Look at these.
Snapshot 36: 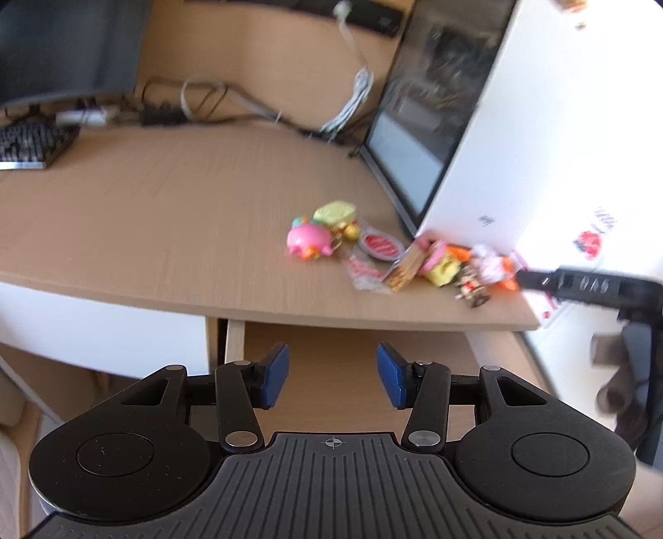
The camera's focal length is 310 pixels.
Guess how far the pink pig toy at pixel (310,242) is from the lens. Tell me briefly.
Close to 13.8 in.
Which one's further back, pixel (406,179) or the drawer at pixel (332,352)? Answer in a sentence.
That would be pixel (406,179).
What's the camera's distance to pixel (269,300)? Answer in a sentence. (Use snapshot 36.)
The depth is 11.7 in.
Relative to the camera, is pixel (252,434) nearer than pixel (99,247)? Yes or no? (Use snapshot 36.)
yes
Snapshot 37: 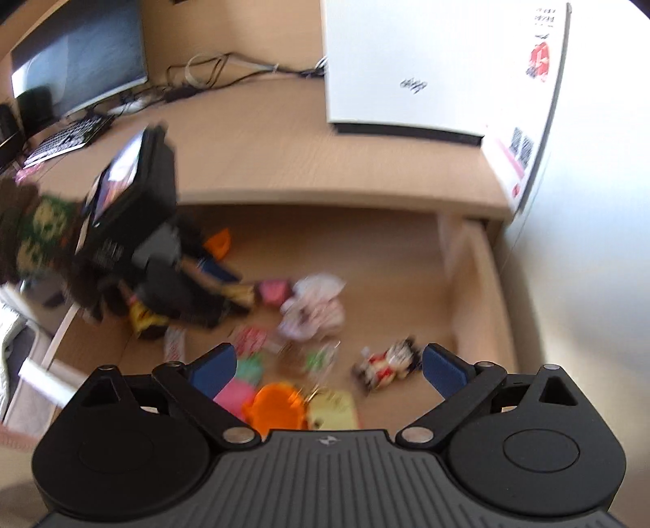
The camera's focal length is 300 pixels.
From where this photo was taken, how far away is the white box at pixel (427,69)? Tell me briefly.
Around 11.8 in.
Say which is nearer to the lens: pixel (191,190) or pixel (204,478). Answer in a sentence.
Pixel (204,478) sits closer.
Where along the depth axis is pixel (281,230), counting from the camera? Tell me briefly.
Somewhere near 16.8 in.
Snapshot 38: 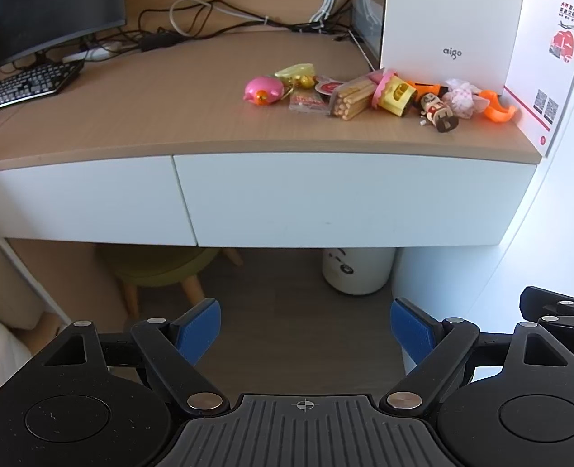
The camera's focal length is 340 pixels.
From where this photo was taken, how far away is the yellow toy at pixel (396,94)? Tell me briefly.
Close to 15.0 in.
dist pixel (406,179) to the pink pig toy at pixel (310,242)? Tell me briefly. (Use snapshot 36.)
About 10.4 in.
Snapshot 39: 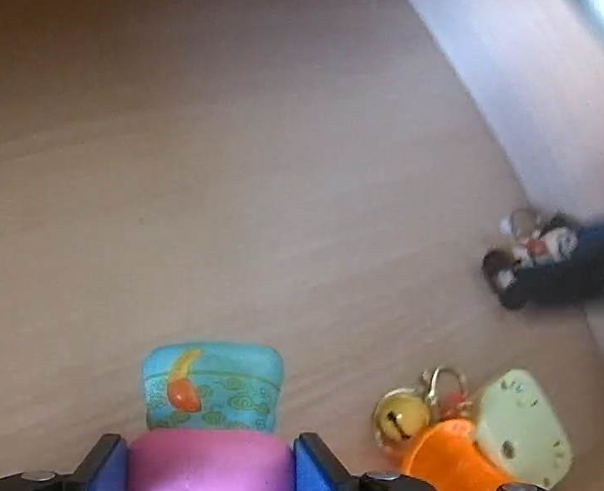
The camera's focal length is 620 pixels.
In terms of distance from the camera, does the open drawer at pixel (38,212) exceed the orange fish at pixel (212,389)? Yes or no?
yes
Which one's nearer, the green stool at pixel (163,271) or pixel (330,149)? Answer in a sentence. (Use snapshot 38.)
Pretty sure it's pixel (330,149).
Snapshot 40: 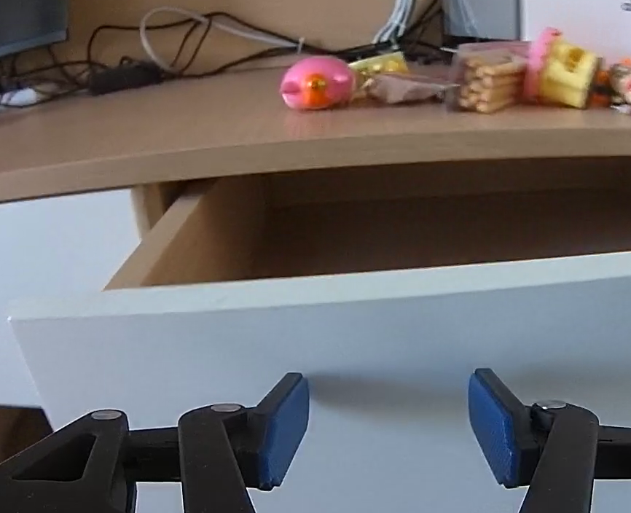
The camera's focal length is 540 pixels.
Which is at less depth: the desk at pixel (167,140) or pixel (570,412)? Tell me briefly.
Pixel (570,412), it seems.
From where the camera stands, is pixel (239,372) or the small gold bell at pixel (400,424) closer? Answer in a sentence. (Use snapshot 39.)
Pixel (239,372) is nearer the lens.
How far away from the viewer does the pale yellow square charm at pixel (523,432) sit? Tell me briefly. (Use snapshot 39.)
Somewhere near 10.2 in.
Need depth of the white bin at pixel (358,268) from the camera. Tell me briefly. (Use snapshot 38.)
Close to 41.4 in.
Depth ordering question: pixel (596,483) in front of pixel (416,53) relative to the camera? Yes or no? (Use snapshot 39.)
yes
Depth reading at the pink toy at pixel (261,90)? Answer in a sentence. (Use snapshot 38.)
The camera is 15.8 in from the pink toy at pixel (261,90).
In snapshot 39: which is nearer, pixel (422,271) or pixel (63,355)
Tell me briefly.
Going with pixel (63,355).
